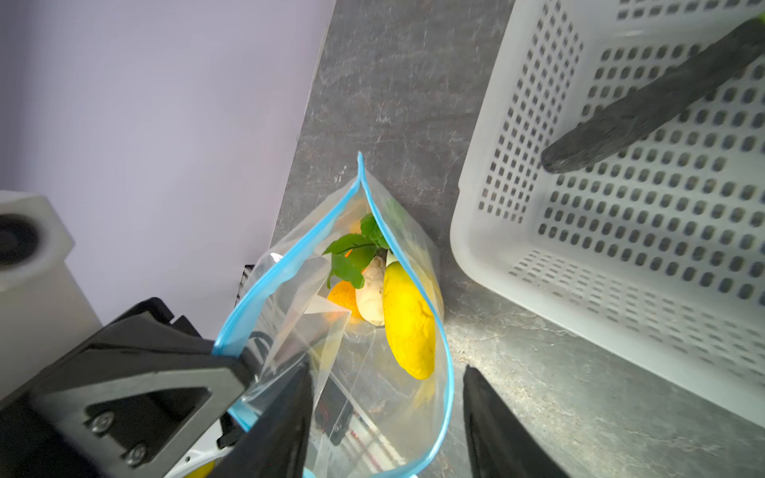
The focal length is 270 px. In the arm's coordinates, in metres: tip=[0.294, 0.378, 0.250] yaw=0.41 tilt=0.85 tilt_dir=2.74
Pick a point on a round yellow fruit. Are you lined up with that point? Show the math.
Round yellow fruit: pixel (410, 322)
Going straight down, the gripper lands at: (524, 301)
Gap right in the picture ≈ -0.061 m
Gap up in the picture ≈ -0.006 m
Picture right, in the arm's axes = (cos(yaw), sin(yaw)) = (cos(0.41), sin(0.41)) = (0.917, 0.399)
Picture up, in the arm's axes = (-sin(yaw), cos(yaw)) = (-0.399, 0.917)
Move = gap right × picture right + gap up × picture up = -0.061 × (0.917, 0.399) + (-0.006) × (-0.399, 0.917) = (-0.054, -0.030) m
Target = tip + move = (0.294, 0.378) + (-0.054, -0.030) = (0.240, 0.348) m
Length of the move = √((-0.054)² + (-0.030)²) = 0.062 m
Lined up (within 0.02 m)? 0.062 ≥ 0.02, so no
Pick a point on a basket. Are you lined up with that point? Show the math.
Basket: pixel (625, 246)
Going straight down, the gripper lands at: (524, 301)
Gap right in the picture ≈ 0.083 m
Gap up in the picture ≈ 0.050 m
Picture right, in the arm's axes = (cos(yaw), sin(yaw)) = (cos(0.41), sin(0.41)) = (0.917, 0.399)
Picture up, in the arm's axes = (-sin(yaw), cos(yaw)) = (-0.399, 0.917)
Move = gap right × picture right + gap up × picture up = 0.083 × (0.917, 0.399) + 0.050 × (-0.399, 0.917) = (0.056, 0.079) m
Target = tip + move = (0.294, 0.378) + (0.056, 0.079) = (0.350, 0.457) m
Length of the move = √(0.056² + 0.079²) = 0.097 m
Lined up (within 0.02 m)? 0.097 ≥ 0.02, so no
